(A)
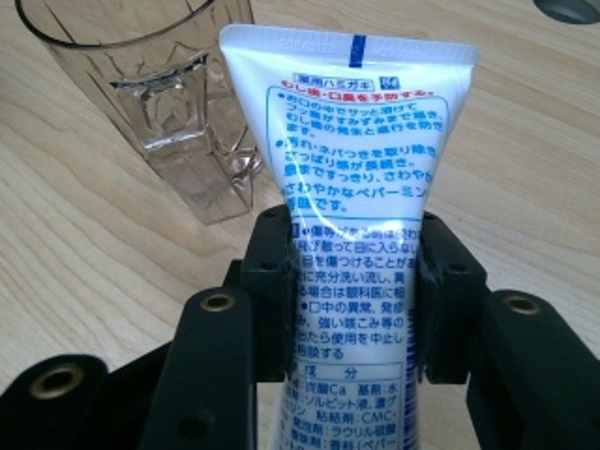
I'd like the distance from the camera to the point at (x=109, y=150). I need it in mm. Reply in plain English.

Around 233 millimetres.

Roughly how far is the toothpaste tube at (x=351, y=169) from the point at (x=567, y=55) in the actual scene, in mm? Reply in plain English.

Somewhere around 213 millimetres.

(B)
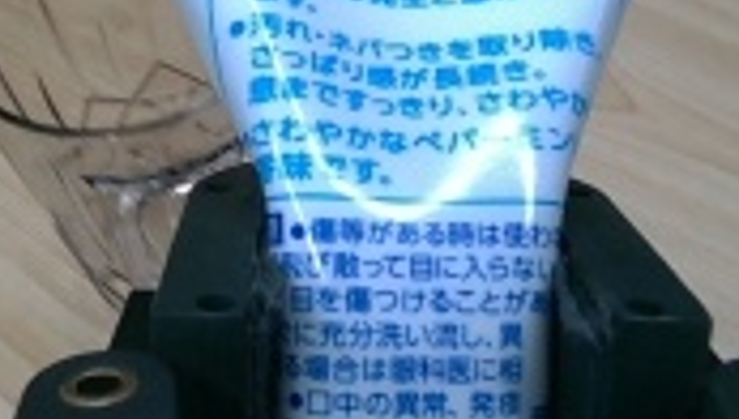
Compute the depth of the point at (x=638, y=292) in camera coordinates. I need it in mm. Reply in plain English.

83 millimetres.

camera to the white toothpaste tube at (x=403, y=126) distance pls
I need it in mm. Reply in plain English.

It's roughly 93 millimetres from the lens.

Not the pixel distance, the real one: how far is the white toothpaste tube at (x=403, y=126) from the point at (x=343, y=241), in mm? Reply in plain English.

I'd say 13 millimetres.

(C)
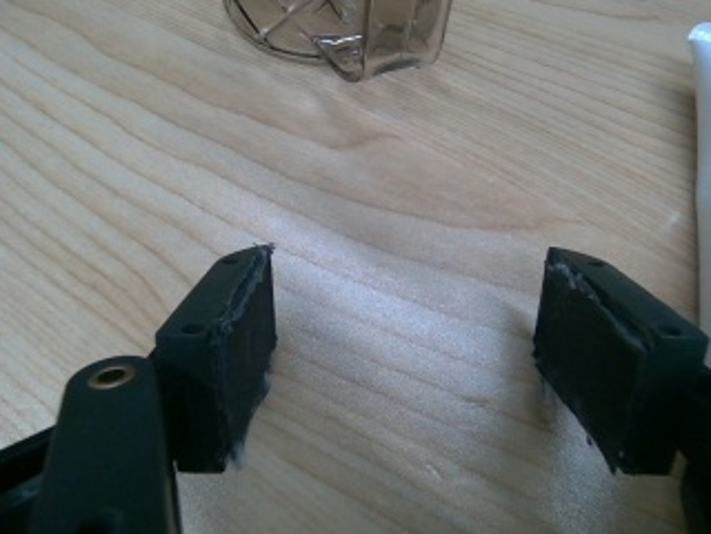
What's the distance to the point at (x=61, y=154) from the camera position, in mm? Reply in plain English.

Around 134 millimetres.

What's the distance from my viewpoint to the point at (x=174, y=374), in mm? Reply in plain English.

Looks like 67 millimetres.

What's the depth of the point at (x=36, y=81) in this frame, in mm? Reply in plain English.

Its depth is about 149 millimetres.

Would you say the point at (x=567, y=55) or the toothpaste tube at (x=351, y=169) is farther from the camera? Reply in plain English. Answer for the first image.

The more distant is the point at (x=567, y=55).

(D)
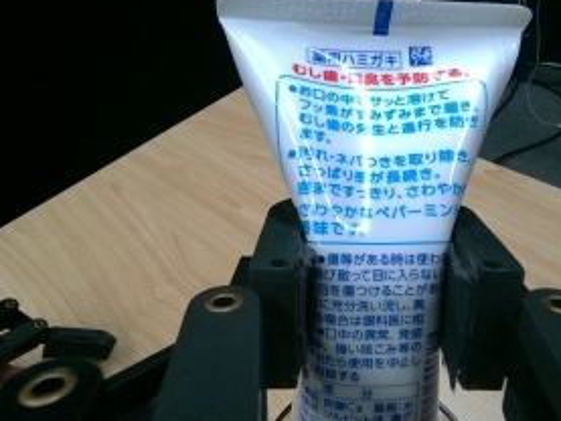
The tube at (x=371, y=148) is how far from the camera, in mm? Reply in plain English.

83 millimetres.

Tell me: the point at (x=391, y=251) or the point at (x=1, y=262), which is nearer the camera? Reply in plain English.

Should be the point at (x=391, y=251).

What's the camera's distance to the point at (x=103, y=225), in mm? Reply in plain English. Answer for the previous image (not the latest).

About 122 millimetres from the camera.

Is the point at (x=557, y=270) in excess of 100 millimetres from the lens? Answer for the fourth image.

Yes

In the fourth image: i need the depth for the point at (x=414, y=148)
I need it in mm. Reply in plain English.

It's 81 millimetres away.

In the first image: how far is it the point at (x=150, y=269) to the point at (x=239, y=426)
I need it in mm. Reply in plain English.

I'd say 165 millimetres.

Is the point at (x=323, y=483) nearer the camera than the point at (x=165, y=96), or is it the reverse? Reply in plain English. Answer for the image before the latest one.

The point at (x=323, y=483) is nearer the lens.

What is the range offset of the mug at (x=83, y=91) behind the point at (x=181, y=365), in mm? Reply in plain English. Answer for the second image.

by 159 millimetres

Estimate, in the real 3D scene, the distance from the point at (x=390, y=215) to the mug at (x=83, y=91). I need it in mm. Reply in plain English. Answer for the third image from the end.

approx 166 millimetres

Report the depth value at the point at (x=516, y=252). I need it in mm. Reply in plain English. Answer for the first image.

185 millimetres.

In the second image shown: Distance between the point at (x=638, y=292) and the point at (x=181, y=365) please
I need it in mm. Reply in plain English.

About 40 millimetres.

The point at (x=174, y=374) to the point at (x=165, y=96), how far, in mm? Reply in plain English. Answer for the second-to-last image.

roughly 106 millimetres

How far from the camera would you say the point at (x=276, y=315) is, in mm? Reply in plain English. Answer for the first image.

79 millimetres.

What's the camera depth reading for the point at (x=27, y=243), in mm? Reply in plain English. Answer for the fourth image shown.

The point at (x=27, y=243) sits about 425 millimetres away.

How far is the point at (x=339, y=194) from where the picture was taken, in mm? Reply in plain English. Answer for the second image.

The depth is 92 millimetres.

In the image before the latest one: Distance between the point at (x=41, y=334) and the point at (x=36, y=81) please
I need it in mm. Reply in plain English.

87 millimetres or so.

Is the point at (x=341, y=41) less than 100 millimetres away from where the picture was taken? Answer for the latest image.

Yes

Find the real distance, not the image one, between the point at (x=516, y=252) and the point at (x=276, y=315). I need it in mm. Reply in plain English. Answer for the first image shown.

Roughly 149 millimetres in a straight line.

